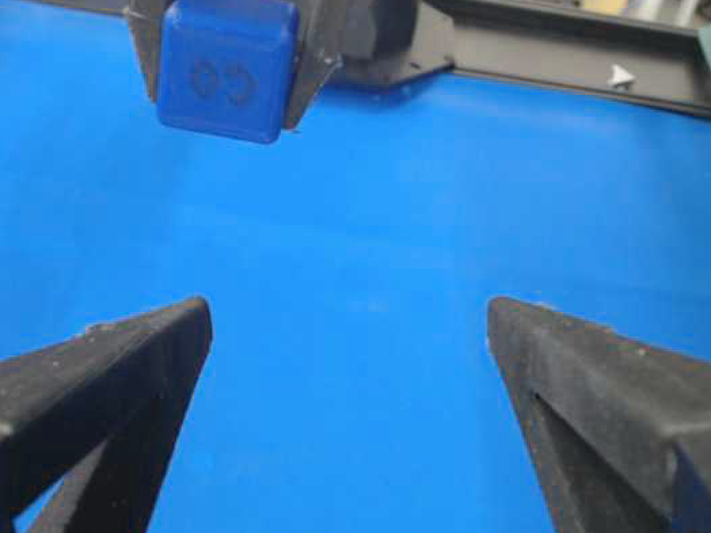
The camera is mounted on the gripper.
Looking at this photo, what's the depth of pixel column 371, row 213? That's 24.2 in.
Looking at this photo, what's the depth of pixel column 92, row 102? That's 25.8 in.
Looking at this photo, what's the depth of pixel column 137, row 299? That's 20.2 in.
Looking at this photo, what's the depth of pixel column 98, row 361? That's 4.5 in.
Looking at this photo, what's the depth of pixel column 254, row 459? That's 17.4 in.
